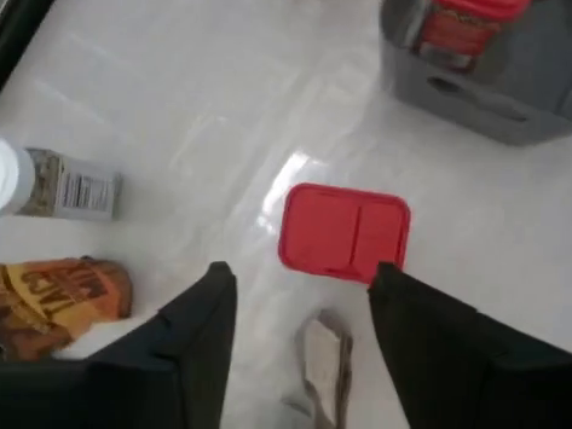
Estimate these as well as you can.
Which gripper-frame move puts the fingers right at the orange-brown packet near (34, 301)? I need it in cm.
15.4 cm to the left / 7.6 cm down / 11.1 cm forward.
how far from the red container near (344, 230) are the gripper tips right now
I need it in cm.
9.6 cm.
how much distance between gripper fingers and the white-lidded jar near (22, 180)
I need it in cm.
19.1 cm.
